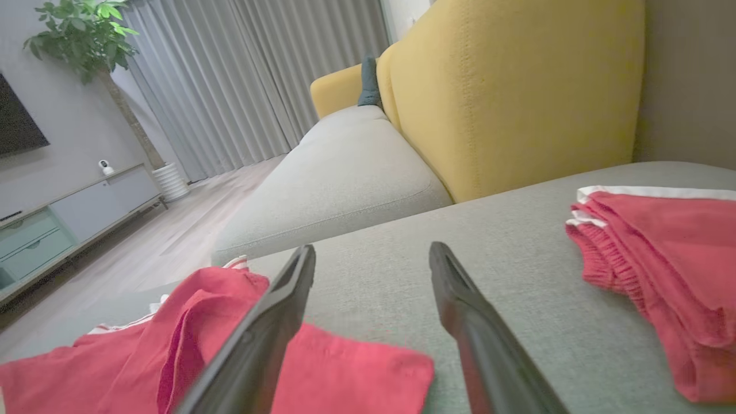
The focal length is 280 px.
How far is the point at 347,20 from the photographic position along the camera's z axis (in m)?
3.043

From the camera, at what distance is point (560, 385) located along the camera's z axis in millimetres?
157

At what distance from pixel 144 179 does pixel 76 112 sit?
2.673 ft

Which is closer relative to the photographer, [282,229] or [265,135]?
[282,229]

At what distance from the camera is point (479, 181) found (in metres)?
0.514

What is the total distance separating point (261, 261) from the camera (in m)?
0.432

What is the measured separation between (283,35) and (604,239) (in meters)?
3.771

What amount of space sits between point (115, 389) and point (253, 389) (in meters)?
0.231

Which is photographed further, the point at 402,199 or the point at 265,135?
the point at 265,135

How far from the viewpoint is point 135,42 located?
2.867m

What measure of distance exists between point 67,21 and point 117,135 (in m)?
1.015

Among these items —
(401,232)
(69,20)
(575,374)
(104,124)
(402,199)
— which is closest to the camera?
(575,374)

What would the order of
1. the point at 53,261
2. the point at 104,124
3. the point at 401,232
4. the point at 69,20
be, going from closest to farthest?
the point at 401,232 → the point at 53,261 → the point at 69,20 → the point at 104,124

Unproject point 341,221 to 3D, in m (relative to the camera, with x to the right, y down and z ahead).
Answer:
(-0.055, -0.019, 0.581)

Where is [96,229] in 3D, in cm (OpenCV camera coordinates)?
(-206.0, -0.8, 207.8)

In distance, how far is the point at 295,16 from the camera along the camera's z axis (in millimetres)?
3008

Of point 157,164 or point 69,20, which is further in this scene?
point 157,164

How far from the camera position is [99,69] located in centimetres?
258.0

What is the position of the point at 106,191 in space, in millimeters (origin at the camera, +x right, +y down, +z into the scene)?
(-2125, -316, 2224)

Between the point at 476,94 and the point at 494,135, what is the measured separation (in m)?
0.071

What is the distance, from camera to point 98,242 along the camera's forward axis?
2.398m

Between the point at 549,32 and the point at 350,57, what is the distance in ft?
10.875

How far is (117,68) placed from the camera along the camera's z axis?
287.8 centimetres
